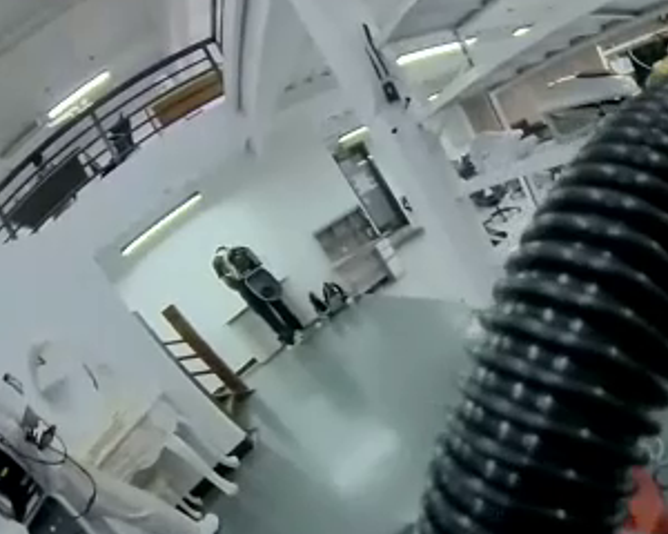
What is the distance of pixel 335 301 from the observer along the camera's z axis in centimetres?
440.6

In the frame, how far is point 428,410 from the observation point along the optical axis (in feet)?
4.58

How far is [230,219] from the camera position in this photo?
16.260 feet

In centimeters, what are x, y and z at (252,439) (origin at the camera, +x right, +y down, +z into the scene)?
(-70.4, 126.8, 253.1)

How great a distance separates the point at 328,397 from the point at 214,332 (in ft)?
9.10

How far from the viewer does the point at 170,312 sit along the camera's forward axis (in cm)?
376.9

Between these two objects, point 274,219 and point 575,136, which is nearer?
point 575,136

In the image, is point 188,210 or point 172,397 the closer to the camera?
point 172,397

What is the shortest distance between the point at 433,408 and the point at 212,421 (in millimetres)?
1781

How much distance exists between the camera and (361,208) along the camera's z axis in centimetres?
549.9

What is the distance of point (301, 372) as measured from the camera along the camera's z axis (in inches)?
126.64

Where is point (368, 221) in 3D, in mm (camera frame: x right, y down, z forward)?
(516, -721, 5522)

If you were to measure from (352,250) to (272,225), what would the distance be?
3.918 feet

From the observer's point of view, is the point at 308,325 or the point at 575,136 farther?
the point at 308,325

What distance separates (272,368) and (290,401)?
1424 mm

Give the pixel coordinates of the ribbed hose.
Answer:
[582,345]

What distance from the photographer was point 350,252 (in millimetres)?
5314

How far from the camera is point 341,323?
149.61 inches
